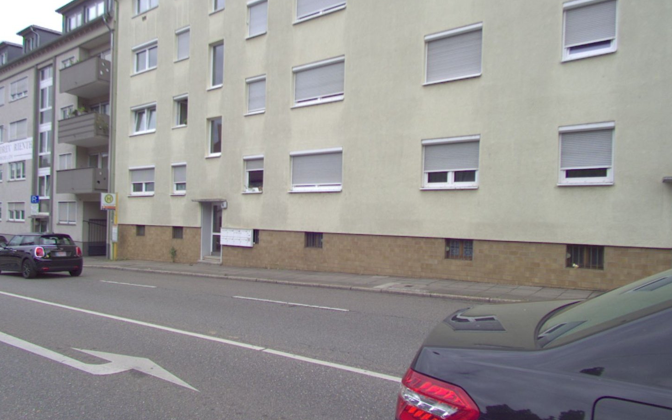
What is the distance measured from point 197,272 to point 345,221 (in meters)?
5.88

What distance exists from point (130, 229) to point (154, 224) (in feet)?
7.00

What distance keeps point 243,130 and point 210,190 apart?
9.31 feet

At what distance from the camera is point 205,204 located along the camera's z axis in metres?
18.9

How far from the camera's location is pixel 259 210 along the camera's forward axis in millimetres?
16915

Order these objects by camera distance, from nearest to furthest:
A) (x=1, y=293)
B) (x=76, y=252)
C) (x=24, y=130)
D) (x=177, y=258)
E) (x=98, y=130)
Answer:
(x=1, y=293)
(x=76, y=252)
(x=177, y=258)
(x=98, y=130)
(x=24, y=130)

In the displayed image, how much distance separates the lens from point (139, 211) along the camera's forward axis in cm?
2135

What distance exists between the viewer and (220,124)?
59.6 feet

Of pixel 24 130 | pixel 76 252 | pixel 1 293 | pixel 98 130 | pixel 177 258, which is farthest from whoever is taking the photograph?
pixel 24 130

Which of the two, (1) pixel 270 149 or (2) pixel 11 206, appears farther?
(2) pixel 11 206

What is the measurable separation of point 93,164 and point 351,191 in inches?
736

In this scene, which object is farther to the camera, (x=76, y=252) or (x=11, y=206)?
(x=11, y=206)

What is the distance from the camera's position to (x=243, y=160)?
57.5ft

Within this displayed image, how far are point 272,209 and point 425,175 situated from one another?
18.9 ft

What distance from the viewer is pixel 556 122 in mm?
11611

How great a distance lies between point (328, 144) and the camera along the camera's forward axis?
15.3m

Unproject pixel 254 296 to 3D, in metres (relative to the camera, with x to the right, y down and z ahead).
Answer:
(-1.84, 1.90, 10.20)

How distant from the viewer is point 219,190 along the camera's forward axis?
1824cm

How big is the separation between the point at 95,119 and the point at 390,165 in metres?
16.3

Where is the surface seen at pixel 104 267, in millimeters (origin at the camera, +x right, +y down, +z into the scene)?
(-9964, 2393, 18971)

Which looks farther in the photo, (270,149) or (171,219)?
(171,219)

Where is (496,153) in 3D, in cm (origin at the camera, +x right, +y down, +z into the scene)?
(411, -142, 1233)

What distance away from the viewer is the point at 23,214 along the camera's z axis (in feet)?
94.8
